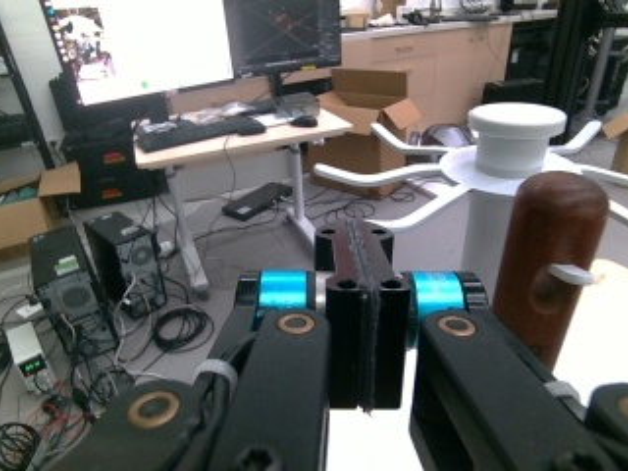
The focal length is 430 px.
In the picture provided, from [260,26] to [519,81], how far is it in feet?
7.512

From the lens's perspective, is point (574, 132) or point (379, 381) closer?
point (379, 381)

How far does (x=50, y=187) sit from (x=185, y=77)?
1.091 meters

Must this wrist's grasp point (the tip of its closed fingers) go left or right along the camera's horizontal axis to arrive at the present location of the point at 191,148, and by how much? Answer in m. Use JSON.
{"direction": "left", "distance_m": 0.438}

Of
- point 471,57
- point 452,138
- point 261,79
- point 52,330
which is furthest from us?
point 471,57

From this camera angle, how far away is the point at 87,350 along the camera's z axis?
1482 mm

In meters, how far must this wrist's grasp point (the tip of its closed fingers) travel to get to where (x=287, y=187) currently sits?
2.534

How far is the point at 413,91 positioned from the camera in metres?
3.039

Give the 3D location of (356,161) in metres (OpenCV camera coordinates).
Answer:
(0.243, -0.425, 2.471)

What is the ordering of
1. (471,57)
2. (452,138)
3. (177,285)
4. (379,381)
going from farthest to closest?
(471,57)
(452,138)
(177,285)
(379,381)

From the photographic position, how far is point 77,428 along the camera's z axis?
125.7 centimetres

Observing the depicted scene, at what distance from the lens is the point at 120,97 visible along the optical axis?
4.950 feet

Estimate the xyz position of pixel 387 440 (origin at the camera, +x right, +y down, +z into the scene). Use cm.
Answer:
(8.7, 24.2, 50.2)

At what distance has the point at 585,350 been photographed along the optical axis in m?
0.607

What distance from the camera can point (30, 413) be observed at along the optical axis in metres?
1.335

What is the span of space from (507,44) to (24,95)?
329.1 centimetres

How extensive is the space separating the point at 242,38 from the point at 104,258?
101.2 cm

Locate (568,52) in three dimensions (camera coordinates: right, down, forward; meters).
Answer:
(0.756, -0.546, 1.266)

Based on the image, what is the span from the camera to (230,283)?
1.864 metres

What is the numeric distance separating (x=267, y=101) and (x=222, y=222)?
2.431ft

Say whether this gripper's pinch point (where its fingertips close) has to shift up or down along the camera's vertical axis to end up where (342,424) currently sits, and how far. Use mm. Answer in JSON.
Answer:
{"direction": "down", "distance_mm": 226}

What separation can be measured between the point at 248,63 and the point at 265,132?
1.165ft

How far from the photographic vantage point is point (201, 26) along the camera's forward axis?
5.158 feet

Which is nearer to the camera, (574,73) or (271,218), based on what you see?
(574,73)

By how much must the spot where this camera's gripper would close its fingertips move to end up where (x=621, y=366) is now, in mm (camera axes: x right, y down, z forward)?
(410, 171, 468)

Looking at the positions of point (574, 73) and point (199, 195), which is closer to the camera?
point (574, 73)

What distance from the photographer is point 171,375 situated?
4.679 ft
